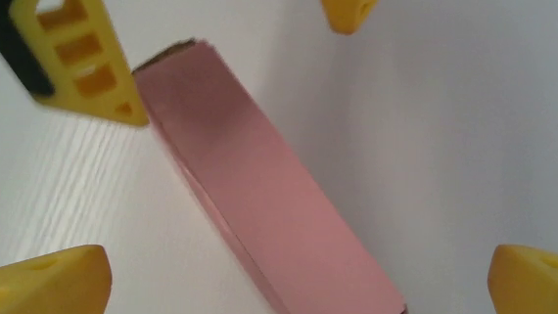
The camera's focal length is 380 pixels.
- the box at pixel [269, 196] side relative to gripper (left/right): left
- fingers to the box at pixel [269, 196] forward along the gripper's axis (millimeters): 54
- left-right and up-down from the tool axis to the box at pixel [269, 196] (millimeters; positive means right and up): (-13, -22)
